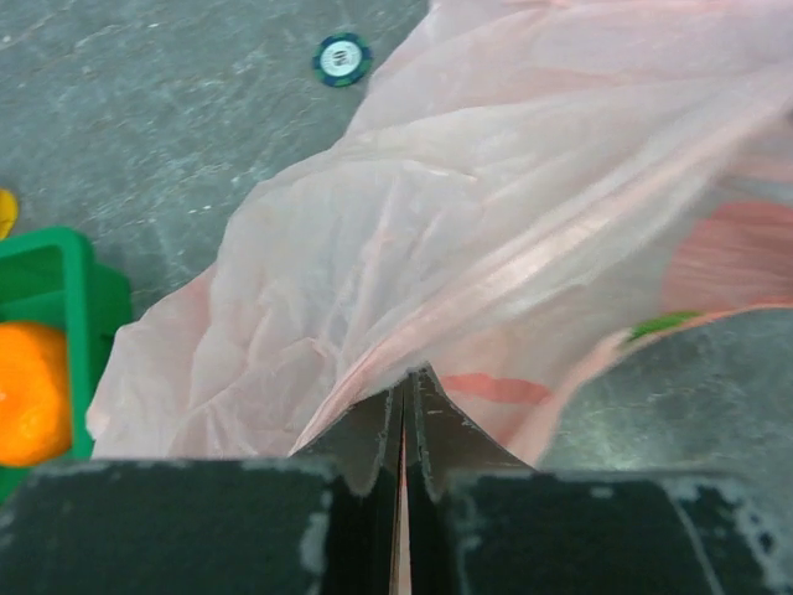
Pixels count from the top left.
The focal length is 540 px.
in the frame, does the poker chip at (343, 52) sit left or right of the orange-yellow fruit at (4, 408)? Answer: right
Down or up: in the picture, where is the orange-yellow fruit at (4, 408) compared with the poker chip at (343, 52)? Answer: down
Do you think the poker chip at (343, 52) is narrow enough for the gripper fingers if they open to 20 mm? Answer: no
